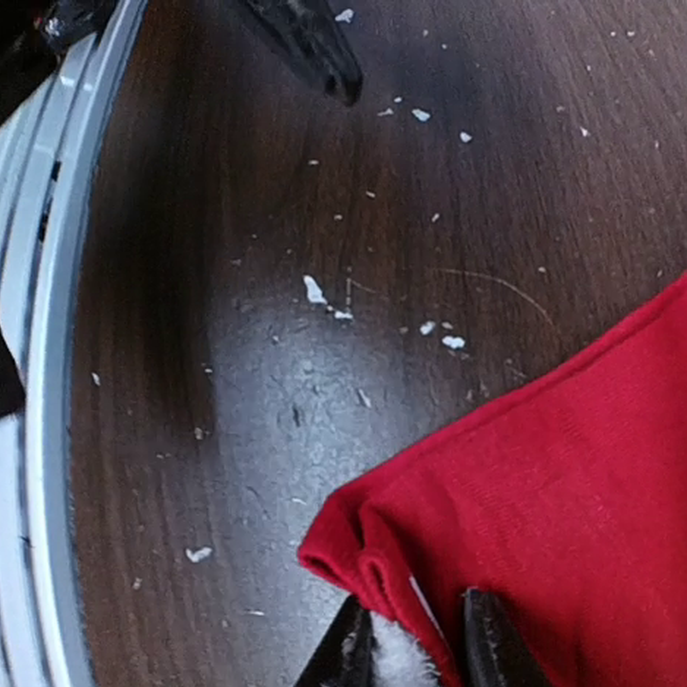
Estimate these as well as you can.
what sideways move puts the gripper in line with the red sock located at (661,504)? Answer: 45 mm right
